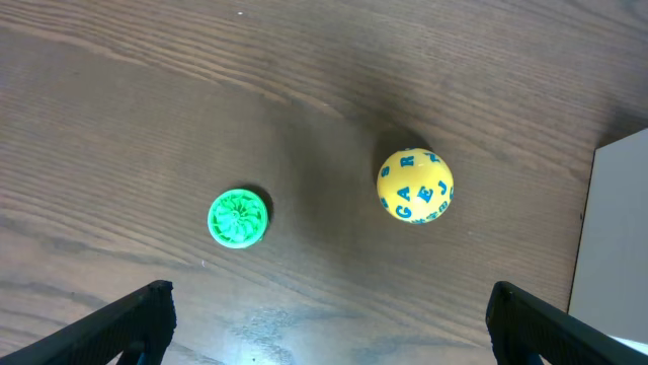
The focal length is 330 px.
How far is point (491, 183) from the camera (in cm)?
33.0
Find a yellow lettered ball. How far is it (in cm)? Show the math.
Position in the image: (415, 184)
Endpoints: (377, 186), (453, 186)
Size in pixels = 453 - 377 = 76 px
Real size ≈ 6.2 cm
Distance = focal length × real size / size in pixels = 330 × 6.2 / 76 = 26.9 cm
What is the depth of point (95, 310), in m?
0.285
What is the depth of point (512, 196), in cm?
32.8
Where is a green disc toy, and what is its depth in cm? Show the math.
Position in the image: (237, 217)
Endpoints: (208, 218), (267, 218)
Size in pixels = 267 - 208 = 59 px
Real size ≈ 5.2 cm
Distance = focal length × real size / size in pixels = 330 × 5.2 / 59 = 29.1 cm
